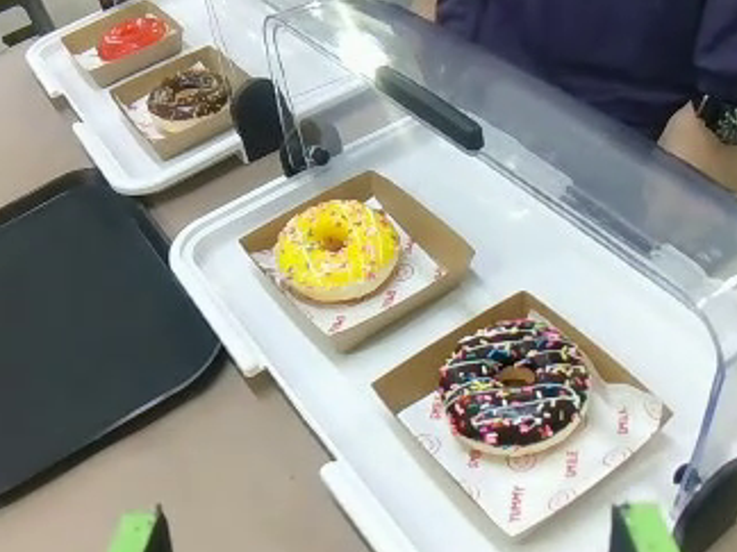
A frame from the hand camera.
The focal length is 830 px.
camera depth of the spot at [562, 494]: 16.4 inches
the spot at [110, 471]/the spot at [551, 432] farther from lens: the spot at [110, 471]
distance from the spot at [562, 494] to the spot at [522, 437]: 1.6 inches
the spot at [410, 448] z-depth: 19.1 inches
